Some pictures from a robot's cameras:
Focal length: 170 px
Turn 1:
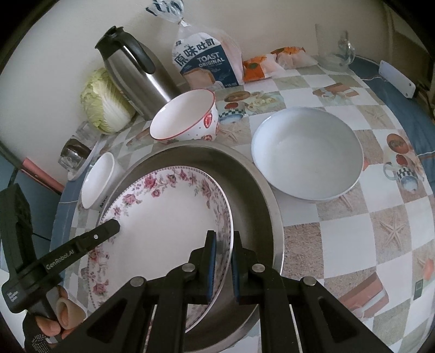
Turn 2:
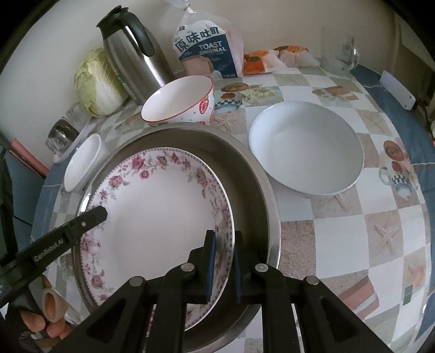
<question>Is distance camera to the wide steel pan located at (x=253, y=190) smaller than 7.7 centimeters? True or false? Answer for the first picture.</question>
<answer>false</answer>
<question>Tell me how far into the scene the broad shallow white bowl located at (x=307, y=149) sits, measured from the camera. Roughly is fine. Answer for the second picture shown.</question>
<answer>16 centimeters</answer>
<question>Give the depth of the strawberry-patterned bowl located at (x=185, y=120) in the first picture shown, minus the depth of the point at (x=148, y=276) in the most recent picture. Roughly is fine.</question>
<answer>14 centimeters</answer>
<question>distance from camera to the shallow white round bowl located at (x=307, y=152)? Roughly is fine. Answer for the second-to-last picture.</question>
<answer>17 centimeters</answer>
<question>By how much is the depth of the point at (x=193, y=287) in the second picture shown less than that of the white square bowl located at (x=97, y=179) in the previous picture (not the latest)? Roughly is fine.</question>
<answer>22 centimeters</answer>
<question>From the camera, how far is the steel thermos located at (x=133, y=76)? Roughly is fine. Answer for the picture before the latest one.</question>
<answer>27 centimeters</answer>
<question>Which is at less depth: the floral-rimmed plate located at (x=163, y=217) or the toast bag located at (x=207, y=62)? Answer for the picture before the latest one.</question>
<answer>the floral-rimmed plate</answer>
